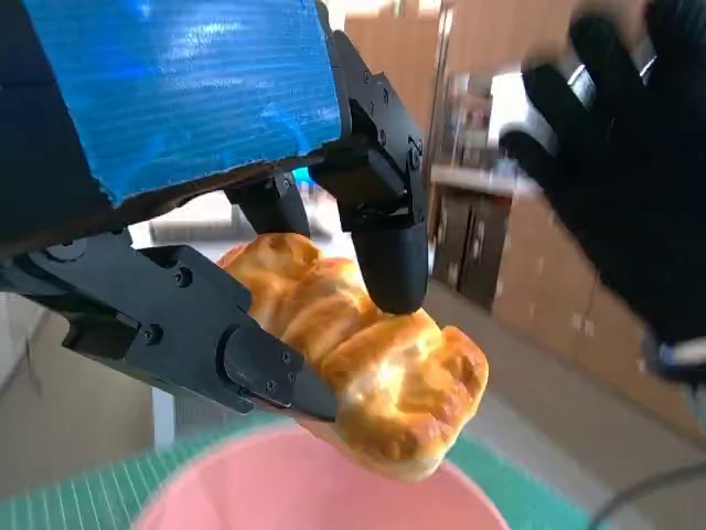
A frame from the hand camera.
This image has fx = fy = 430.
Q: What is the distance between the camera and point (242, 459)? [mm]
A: 271 mm
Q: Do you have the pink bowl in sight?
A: Yep
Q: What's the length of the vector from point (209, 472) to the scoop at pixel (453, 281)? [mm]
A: I can't tell, because I don't see any scoop.
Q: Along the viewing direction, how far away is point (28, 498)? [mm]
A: 342 mm
